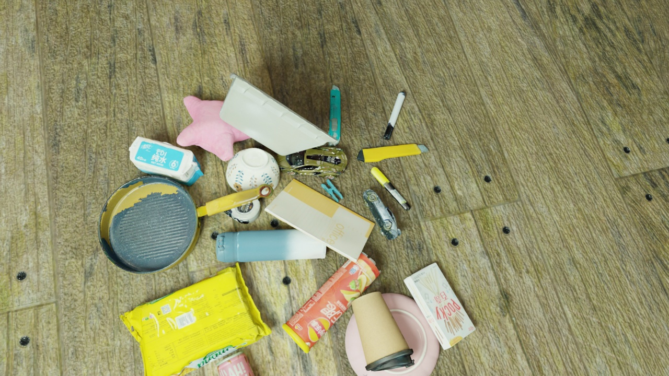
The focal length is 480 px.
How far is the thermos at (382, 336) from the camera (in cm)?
89.1
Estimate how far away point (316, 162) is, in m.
1.037
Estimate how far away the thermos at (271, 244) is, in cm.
97.2
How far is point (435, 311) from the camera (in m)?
0.960
